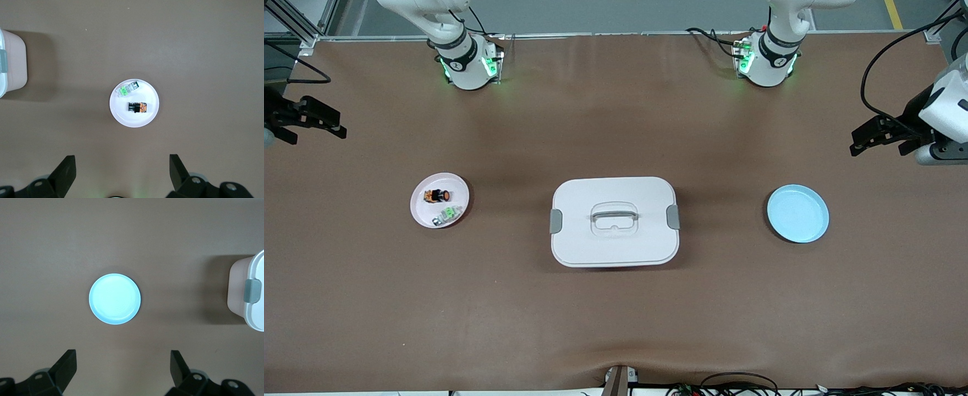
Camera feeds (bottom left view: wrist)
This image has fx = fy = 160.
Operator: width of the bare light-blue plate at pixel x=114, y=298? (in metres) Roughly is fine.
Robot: approx. 0.19 m
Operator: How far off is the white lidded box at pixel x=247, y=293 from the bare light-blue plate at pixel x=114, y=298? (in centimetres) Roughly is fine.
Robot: approx. 41 cm
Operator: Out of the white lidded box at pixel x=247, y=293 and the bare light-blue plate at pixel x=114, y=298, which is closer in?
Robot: the white lidded box
